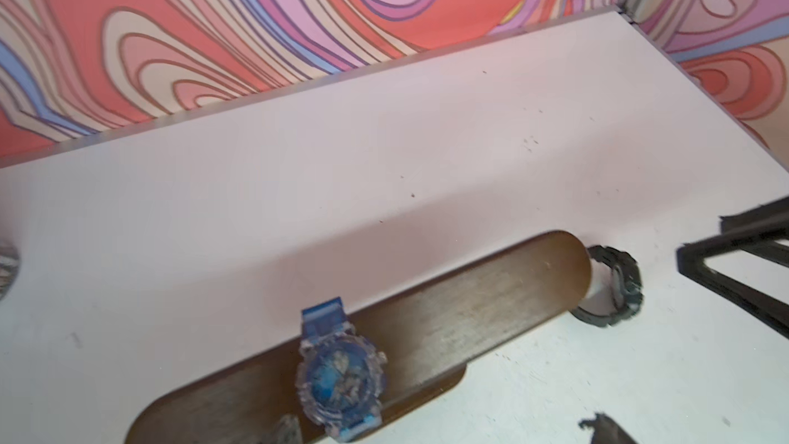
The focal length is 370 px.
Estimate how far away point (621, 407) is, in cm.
33.6
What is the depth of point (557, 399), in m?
0.334
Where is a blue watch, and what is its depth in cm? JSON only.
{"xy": [341, 374], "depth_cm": 16.8}
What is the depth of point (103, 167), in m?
0.397
